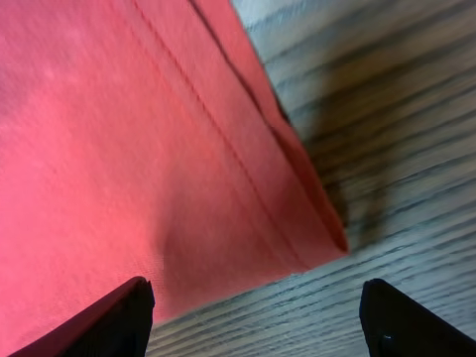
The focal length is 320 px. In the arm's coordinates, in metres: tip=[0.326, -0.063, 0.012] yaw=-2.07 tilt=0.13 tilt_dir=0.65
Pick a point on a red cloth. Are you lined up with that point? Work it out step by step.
Red cloth: at (127, 172)
Where the gripper would land: (262, 253)
Error right in the image ~ -0.047 m
Error up in the image ~ 0.028 m
Image right, in the arm's axes = (cos(yaw), sin(yaw)) = (cos(-2.07), sin(-2.07)) = (-0.479, -0.878)
Image up, in the arm's axes = (-sin(yaw), cos(yaw)) = (0.878, -0.479)
Move = error right * image right + error up * image up = -0.047 * (-0.479, -0.878) + 0.028 * (0.878, -0.479) = (0.047, 0.028) m
Target = tip + move = (0.326, -0.063) + (0.047, 0.028) = (0.373, -0.035) m
Length of the move = sqrt(0.047**2 + 0.028**2) = 0.055 m
Lined up (within 0.02 m)? 0.055 >= 0.02, so no
